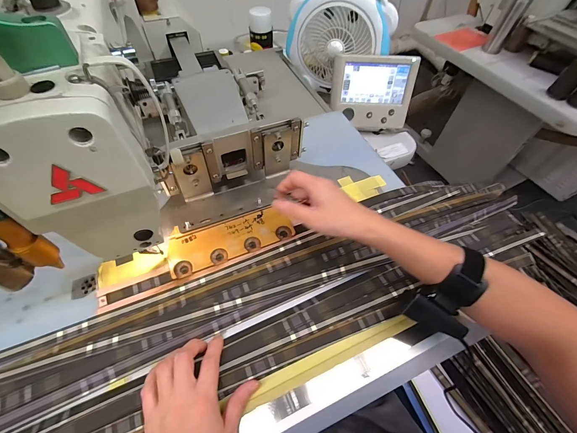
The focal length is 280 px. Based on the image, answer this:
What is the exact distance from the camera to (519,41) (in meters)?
1.080

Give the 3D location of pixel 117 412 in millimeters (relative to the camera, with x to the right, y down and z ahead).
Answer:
(-177, 202, 292)

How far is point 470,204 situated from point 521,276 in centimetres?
20.9

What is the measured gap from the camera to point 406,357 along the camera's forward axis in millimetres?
371

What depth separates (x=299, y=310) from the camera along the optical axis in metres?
0.359

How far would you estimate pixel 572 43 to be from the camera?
3.133 ft

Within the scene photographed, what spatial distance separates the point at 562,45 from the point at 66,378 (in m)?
1.588

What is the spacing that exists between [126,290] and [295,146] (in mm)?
319

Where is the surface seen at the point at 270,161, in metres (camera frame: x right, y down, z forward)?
(-0.029, -0.088, 0.445)

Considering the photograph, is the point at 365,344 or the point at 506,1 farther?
the point at 506,1

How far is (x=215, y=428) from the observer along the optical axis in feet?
0.875

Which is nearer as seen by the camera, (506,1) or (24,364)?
(24,364)

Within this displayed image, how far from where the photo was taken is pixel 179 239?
0.406m

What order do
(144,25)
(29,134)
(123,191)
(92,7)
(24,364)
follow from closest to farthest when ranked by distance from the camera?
1. (29,134)
2. (123,191)
3. (92,7)
4. (24,364)
5. (144,25)

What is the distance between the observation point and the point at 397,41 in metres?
2.211

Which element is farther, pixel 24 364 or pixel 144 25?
pixel 144 25

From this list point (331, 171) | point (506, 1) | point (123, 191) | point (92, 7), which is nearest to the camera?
point (123, 191)

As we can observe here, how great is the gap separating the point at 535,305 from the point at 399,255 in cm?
13.2

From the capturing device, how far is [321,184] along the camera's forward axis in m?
0.334

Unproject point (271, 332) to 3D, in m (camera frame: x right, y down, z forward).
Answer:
(-0.020, 0.138, 0.337)

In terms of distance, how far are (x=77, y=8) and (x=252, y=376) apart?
41.6 centimetres

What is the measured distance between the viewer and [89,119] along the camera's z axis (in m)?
0.186

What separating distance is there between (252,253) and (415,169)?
159.7cm
